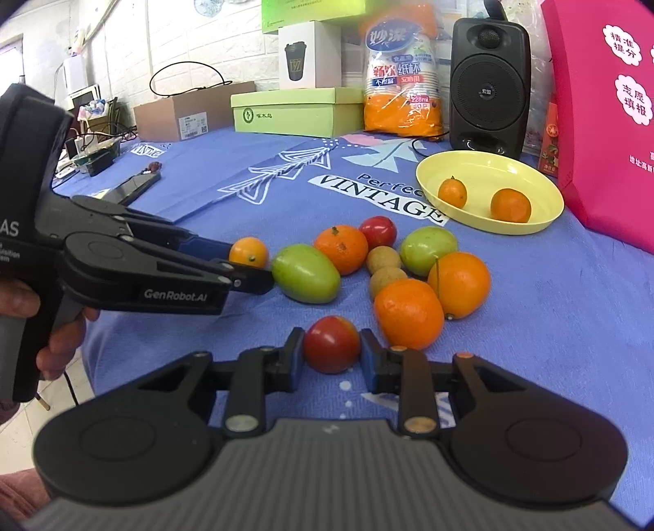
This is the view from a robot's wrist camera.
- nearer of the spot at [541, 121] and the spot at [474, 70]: the spot at [474, 70]
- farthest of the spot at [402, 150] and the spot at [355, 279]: the spot at [402, 150]
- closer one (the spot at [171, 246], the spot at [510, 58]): the spot at [171, 246]
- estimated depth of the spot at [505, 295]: 7.7 in
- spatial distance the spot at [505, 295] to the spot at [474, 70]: 13.7 in
